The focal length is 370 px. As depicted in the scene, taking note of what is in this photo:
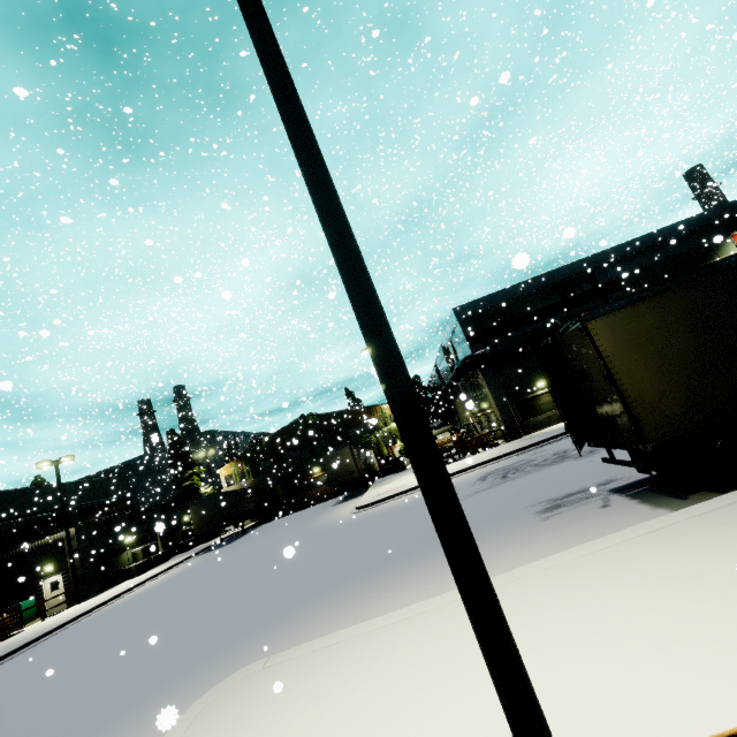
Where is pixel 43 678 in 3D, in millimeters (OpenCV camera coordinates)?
(-9814, 9363, 11117)

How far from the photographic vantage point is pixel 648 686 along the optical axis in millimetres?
3080

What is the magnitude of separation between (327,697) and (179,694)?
4172 mm

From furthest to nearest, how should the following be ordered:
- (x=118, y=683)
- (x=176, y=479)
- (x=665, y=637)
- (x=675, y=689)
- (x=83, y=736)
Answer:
(x=176, y=479), (x=118, y=683), (x=83, y=736), (x=665, y=637), (x=675, y=689)

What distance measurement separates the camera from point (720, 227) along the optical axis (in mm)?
28266

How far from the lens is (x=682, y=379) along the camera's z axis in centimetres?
693

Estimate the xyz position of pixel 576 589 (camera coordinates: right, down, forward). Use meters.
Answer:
(2.77, 2.94, 4.91)

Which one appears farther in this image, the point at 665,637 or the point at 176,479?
the point at 176,479

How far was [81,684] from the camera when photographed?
9.32 metres

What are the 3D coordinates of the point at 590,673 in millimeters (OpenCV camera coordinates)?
(2070, 2845, 3441)

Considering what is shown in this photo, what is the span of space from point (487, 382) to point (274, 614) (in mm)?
22394

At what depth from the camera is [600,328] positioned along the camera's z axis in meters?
7.29

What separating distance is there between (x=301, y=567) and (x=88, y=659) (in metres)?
6.81

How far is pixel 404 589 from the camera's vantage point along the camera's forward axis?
7754 millimetres

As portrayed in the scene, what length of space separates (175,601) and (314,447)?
1217 inches

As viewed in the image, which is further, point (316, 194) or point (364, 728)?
point (364, 728)

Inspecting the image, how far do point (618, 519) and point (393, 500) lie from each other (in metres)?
14.6

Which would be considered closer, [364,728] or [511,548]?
[364,728]

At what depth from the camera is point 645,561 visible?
4957 millimetres

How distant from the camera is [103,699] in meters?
7.84

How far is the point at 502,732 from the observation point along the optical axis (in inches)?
124

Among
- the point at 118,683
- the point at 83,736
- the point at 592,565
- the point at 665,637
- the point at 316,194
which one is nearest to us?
the point at 316,194

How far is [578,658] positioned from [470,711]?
120 centimetres
